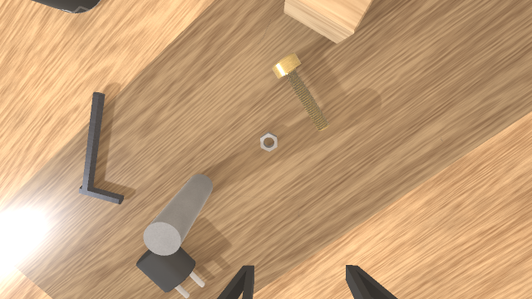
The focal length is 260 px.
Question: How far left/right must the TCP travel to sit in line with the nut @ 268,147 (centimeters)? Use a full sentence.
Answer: The lateral offset of the nut @ 268,147 from the gripper fingertips is 1.3 centimeters to the left.

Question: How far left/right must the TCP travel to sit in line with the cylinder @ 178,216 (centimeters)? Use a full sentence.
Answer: The lateral offset of the cylinder @ 178,216 from the gripper fingertips is 6.4 centimeters to the left.

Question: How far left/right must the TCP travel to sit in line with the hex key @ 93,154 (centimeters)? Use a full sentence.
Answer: The lateral offset of the hex key @ 93,154 from the gripper fingertips is 15.2 centimeters to the left.

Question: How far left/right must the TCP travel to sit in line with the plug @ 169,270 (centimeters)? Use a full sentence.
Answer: The lateral offset of the plug @ 169,270 from the gripper fingertips is 9.3 centimeters to the left.

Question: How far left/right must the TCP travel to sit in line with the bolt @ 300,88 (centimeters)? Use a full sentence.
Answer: The lateral offset of the bolt @ 300,88 from the gripper fingertips is 1.0 centimeters to the right.

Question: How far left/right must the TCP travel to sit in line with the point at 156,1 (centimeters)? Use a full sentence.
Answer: The lateral offset of the point at 156,1 from the gripper fingertips is 9.2 centimeters to the left.

